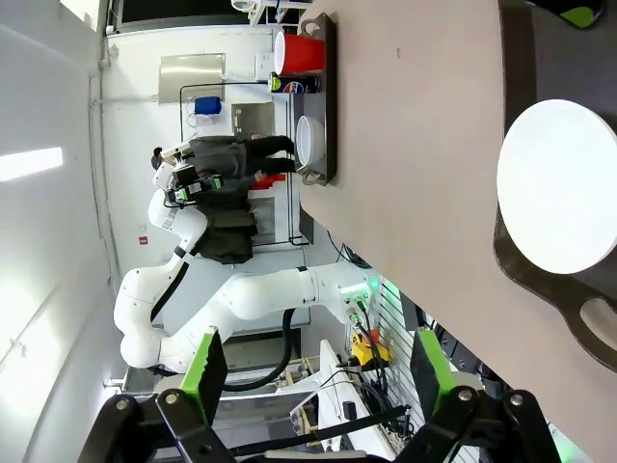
In three-dimensional space, how far apart are the surface at (256, 259) and the surface at (228, 123)?

1.91m

Okay, the surface at (568, 365) versus the surface at (228, 123): which one's closer to the camera?

the surface at (568, 365)

How far away from the viewer does the surface at (440, 181) sit?

0.40m

Identify whichever of the surface at (256, 259) and the surface at (523, 19) lies farther from the camera.

the surface at (256, 259)

the depth at the surface at (183, 126)?

4.38m

the depth at the surface at (284, 114)?

4.61m

Distance, the surface at (284, 114) to the surface at (523, 19)?

4.69m

